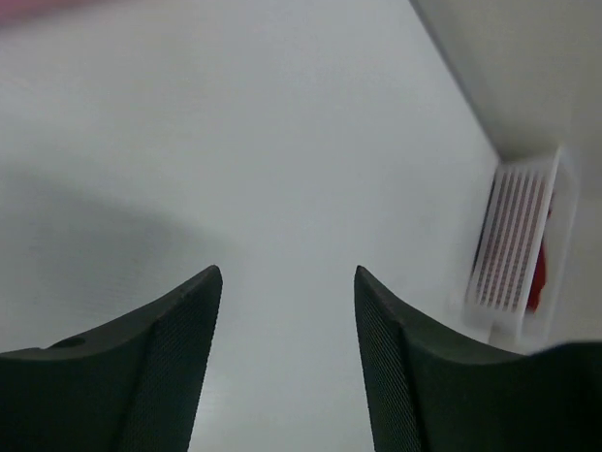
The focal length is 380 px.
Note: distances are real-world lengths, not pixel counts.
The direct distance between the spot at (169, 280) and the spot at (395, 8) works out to 374 mm.
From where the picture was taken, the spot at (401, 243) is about 502 mm away.
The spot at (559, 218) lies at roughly 828 mm from the camera.
